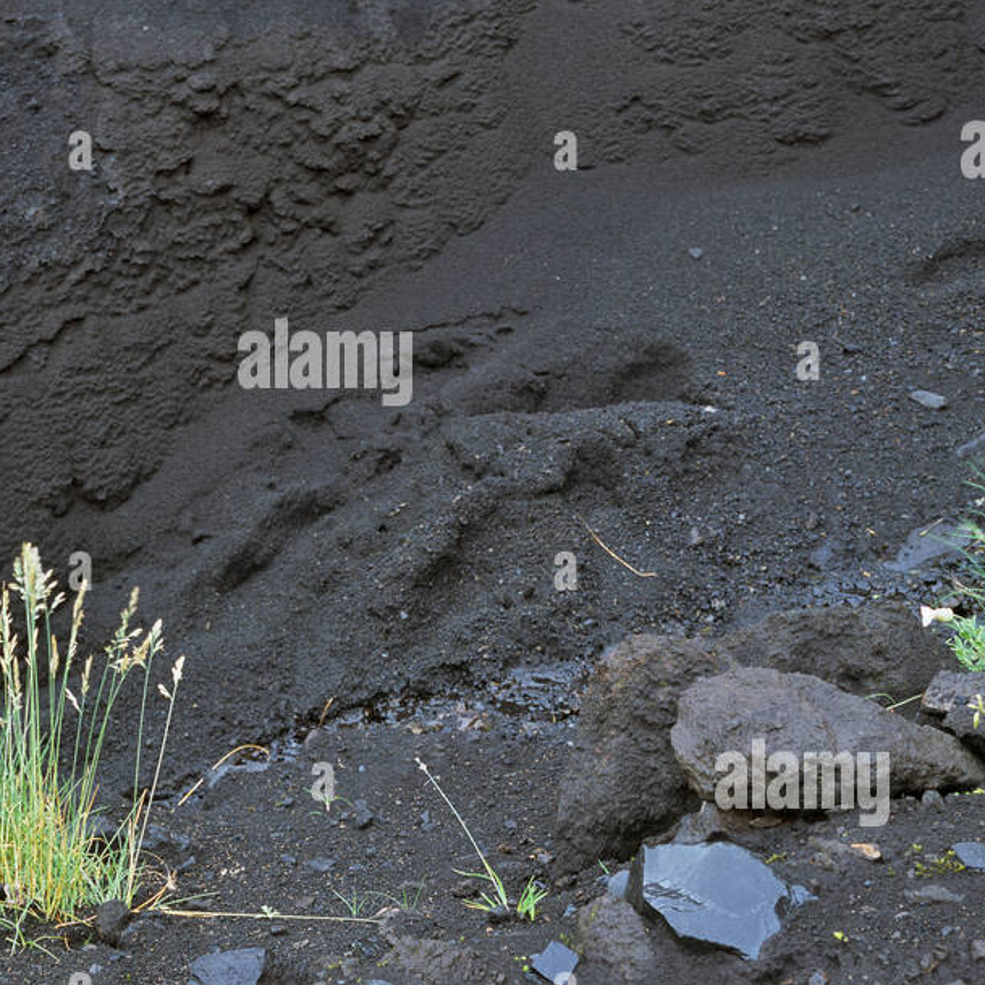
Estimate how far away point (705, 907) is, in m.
2.912
